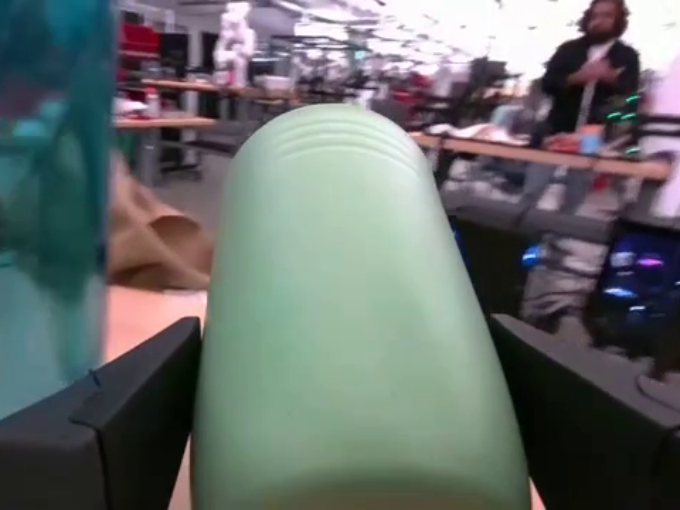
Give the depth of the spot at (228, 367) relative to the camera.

8cm

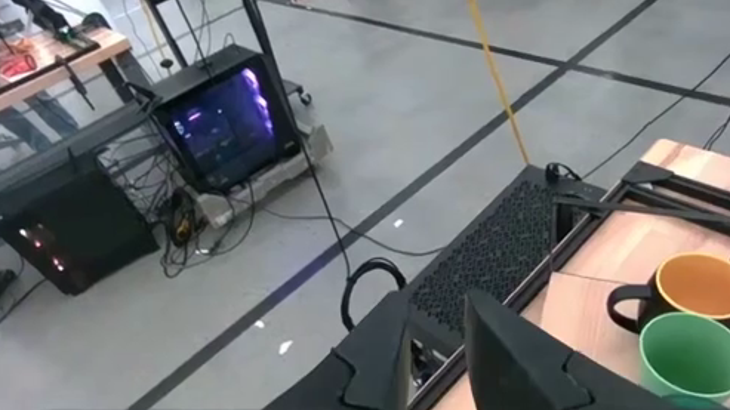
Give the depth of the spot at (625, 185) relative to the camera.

79cm

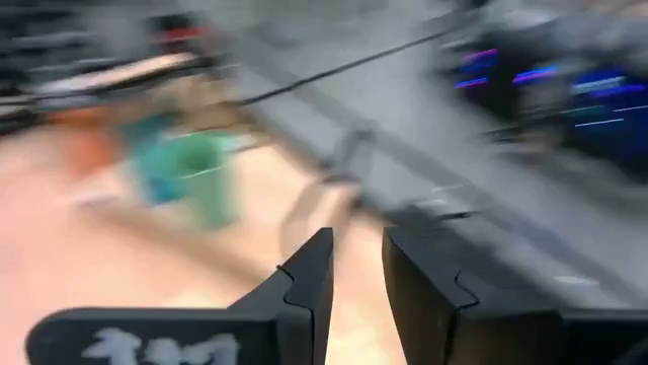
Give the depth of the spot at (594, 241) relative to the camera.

163cm

